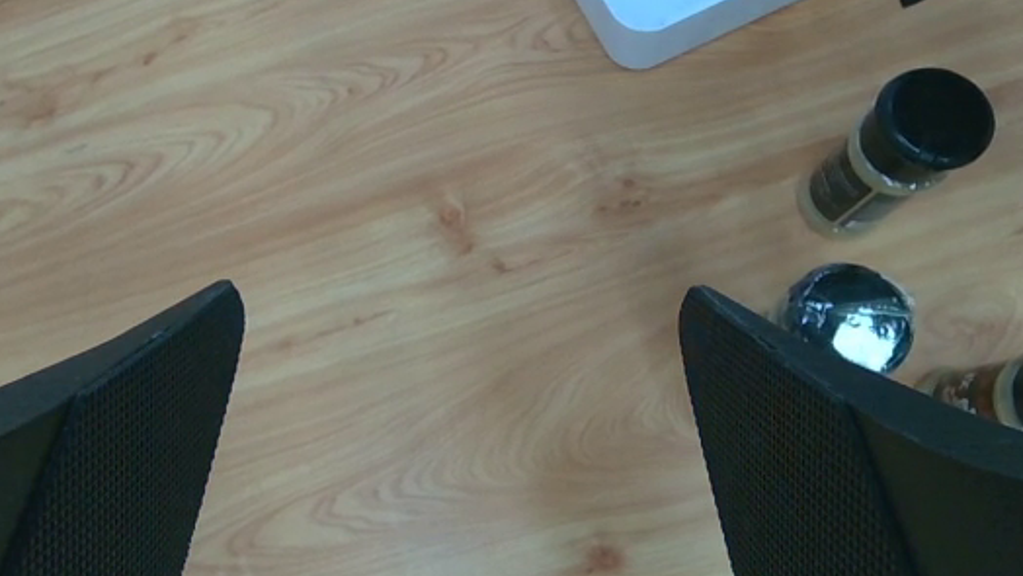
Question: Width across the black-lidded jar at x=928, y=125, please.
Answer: 0.038 m

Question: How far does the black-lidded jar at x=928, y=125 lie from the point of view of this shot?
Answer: Estimated at 0.276 m.

